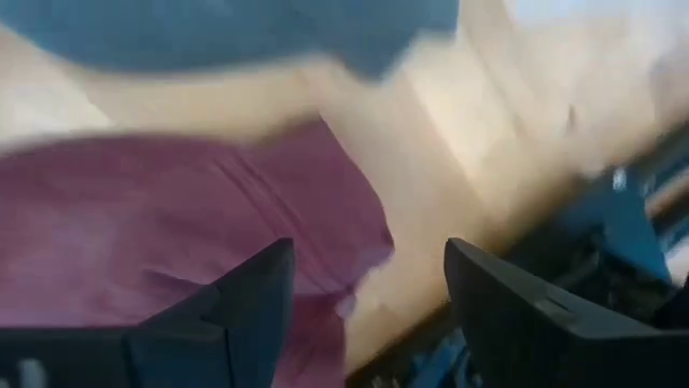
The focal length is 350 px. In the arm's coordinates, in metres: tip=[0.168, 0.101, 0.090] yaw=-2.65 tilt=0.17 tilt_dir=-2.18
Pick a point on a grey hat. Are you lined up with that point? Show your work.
Grey hat: at (215, 31)
Going straight down, the gripper lands at: (335, 173)
Gap right in the image ~ -0.062 m
Gap up in the image ~ 0.077 m
Image right, in the arm's axes = (cos(yaw), sin(yaw)) = (cos(-2.65), sin(-2.65)) = (-0.882, -0.472)
Image up, in the arm's axes = (-sin(yaw), cos(yaw)) = (0.472, -0.882)
Move = gap right * image right + gap up * image up = -0.062 * (-0.882, -0.472) + 0.077 * (0.472, -0.882) = (0.091, -0.039) m
Target = tip + move = (0.168, 0.101) + (0.091, -0.039) = (0.259, 0.062) m
Length of the move = sqrt(0.091**2 + (-0.039)**2) = 0.099 m
Lined up (within 0.02 m)? 0.099 >= 0.02, so no
